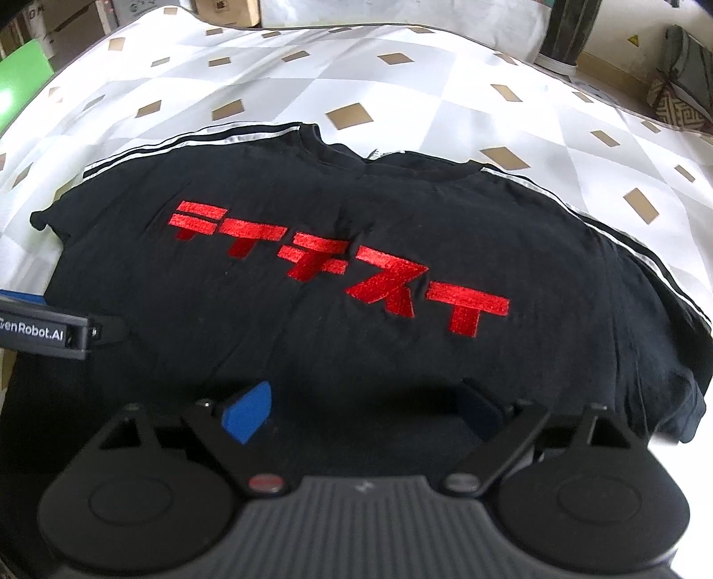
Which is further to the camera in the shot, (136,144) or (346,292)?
(136,144)

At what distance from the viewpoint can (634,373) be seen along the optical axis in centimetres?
14.7

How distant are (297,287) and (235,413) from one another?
0.090m

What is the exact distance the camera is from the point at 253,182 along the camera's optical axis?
214 millimetres

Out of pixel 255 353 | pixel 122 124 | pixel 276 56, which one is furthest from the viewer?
pixel 276 56

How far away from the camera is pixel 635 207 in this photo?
0.260 metres

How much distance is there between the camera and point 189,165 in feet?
0.759

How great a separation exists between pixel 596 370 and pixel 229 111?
0.461 metres

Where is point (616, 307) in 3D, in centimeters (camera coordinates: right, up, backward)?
(16.1, 0.0, -16.9)

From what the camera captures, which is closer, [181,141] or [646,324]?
[646,324]

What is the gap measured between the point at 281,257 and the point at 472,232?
0.115 m

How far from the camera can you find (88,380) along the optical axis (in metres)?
0.136

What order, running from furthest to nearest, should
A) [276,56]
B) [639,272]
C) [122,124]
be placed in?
[276,56], [122,124], [639,272]

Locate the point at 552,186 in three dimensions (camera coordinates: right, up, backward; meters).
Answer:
(0.187, 0.121, -0.277)

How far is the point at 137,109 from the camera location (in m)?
0.368

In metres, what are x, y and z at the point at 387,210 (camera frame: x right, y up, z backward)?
(0.014, 0.060, -0.199)

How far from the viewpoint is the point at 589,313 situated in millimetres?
167

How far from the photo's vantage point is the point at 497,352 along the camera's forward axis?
156 millimetres

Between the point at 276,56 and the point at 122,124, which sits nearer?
the point at 122,124

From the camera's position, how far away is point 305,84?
36.5 centimetres

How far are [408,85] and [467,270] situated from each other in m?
0.315

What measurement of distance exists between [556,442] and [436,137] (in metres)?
0.316

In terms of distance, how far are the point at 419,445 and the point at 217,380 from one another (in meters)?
0.096
